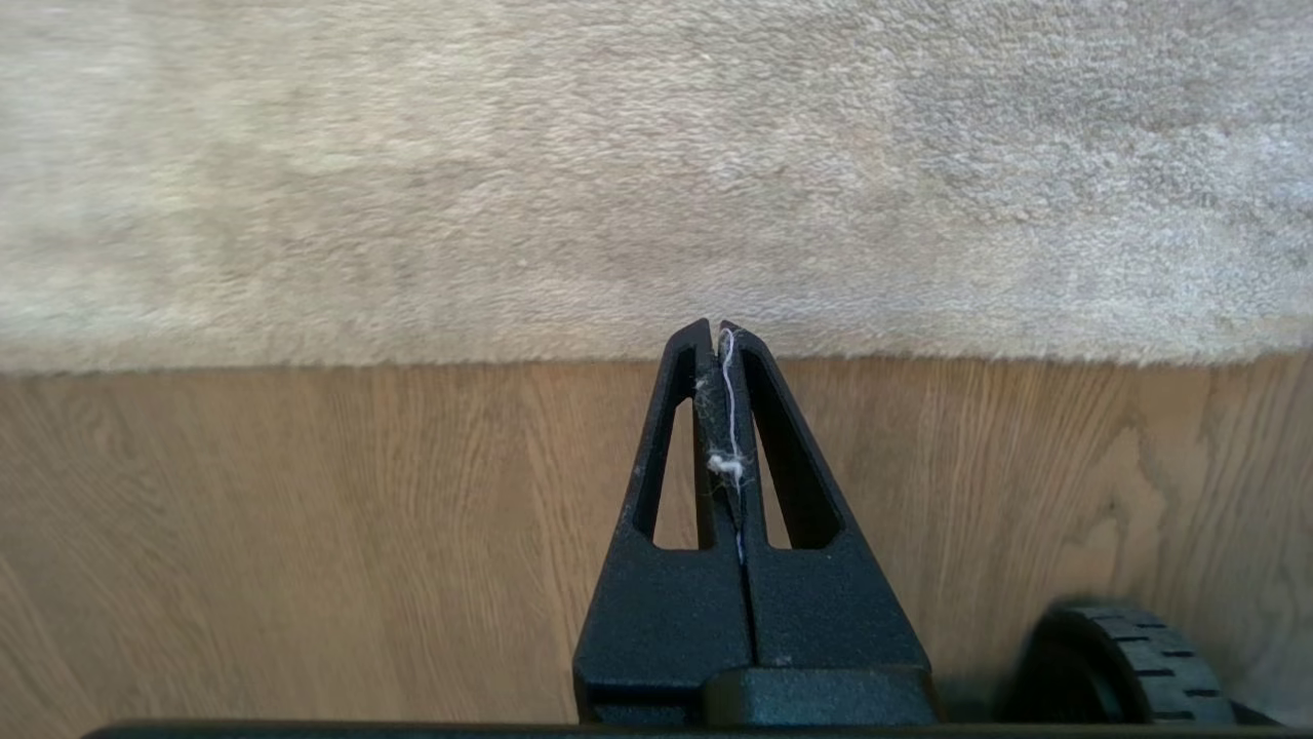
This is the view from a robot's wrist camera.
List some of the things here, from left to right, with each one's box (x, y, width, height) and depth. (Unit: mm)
1. beige rug: [0, 0, 1313, 371], 358 mm
2. black rubber wheel: [999, 607, 237, 119], 472 mm

